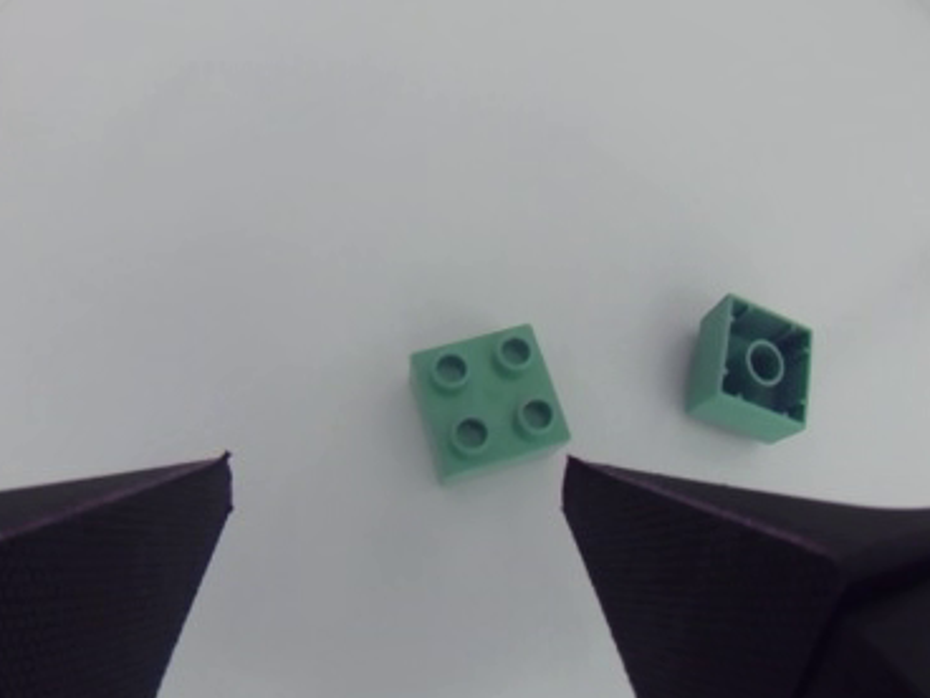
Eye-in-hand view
[request] Does the green brick at [481, 378] surpass 2 in in width? Yes or no?
[reply] No
